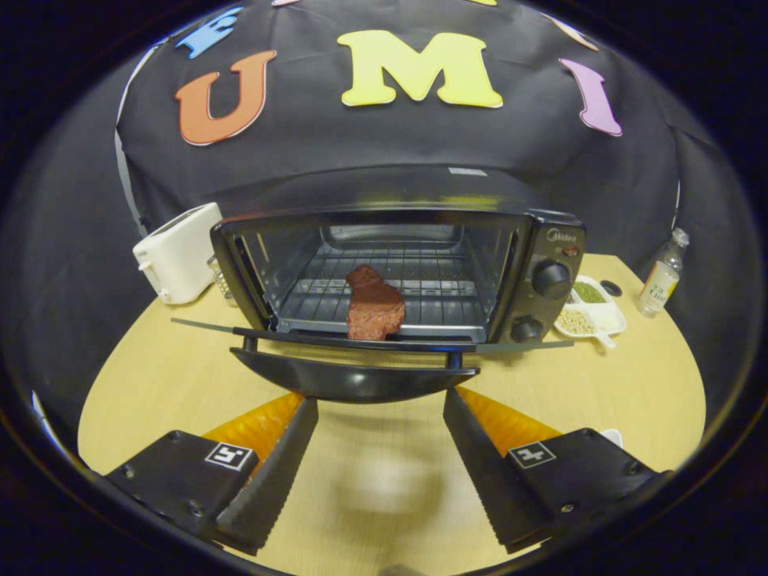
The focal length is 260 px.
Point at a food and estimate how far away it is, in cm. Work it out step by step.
Location: (373, 306)
Endpoints: (350, 302), (404, 302)
Apparent size = 404 - 350 = 54 px
Physical size: about 5.8 cm
Distance from the camera = focal length * physical size / apparent size = 260 * 5.8 / 54 = 27.9 cm
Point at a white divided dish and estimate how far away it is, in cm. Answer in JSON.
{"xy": [595, 312], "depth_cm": 30.5}
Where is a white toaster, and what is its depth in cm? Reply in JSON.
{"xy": [180, 252], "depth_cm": 36.5}
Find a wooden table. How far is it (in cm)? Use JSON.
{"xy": [183, 384], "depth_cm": 24.9}
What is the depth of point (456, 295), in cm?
31.7
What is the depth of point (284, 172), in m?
0.49
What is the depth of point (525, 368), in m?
0.27
